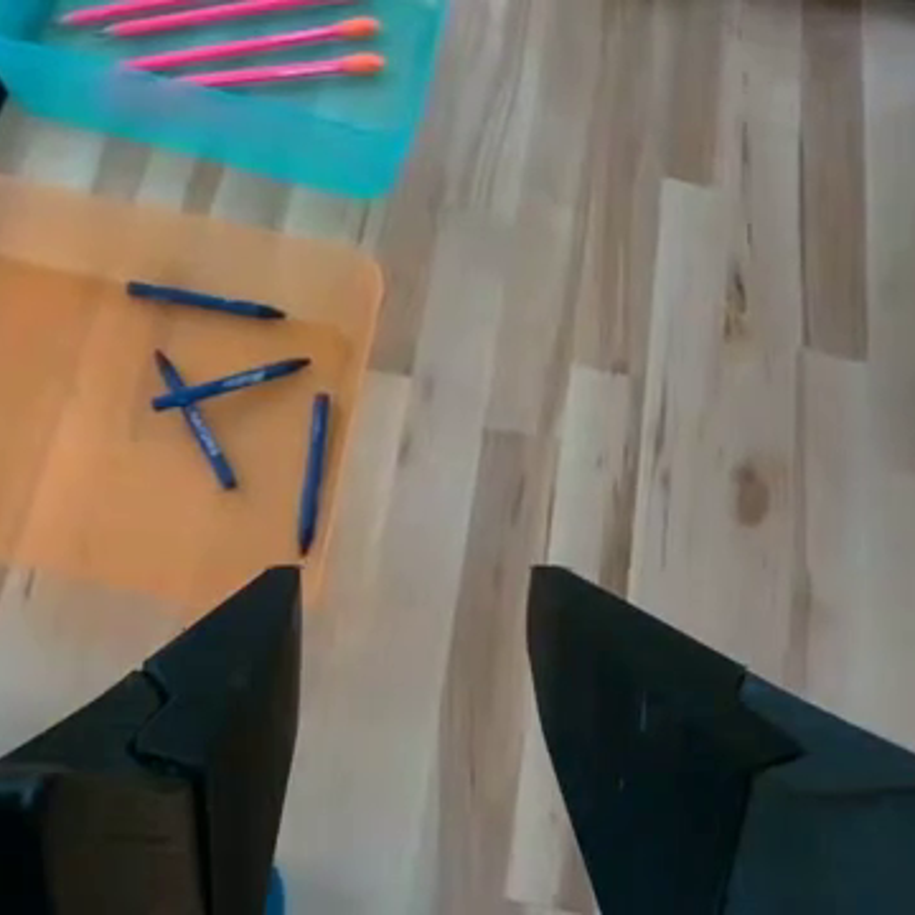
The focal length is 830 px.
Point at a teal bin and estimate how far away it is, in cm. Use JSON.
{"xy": [324, 135], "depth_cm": 45.4}
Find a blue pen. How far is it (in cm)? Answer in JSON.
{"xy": [163, 364], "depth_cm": 44.8}
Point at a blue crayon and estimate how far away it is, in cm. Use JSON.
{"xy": [181, 296], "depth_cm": 46.0}
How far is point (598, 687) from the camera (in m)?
0.083
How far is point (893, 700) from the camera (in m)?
0.423
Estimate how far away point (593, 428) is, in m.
0.461
